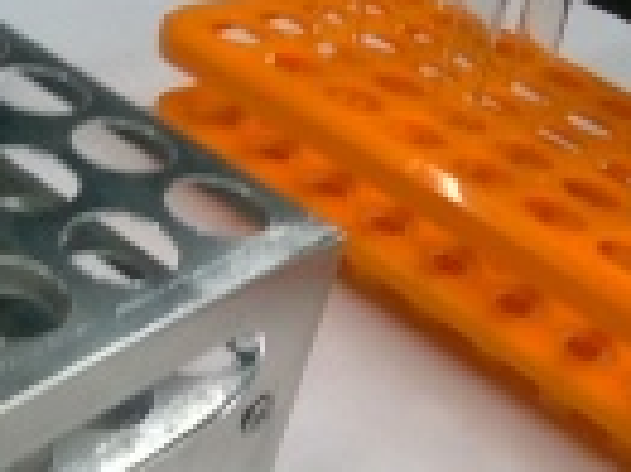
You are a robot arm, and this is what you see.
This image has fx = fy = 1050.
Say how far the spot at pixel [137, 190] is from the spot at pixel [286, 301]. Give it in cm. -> 3.2 cm
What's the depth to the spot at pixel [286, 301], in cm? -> 18.3 cm
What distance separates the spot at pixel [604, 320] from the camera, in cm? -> 25.0 cm
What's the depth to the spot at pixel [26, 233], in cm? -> 16.2 cm
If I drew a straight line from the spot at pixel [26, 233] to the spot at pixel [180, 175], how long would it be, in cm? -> 3.6 cm
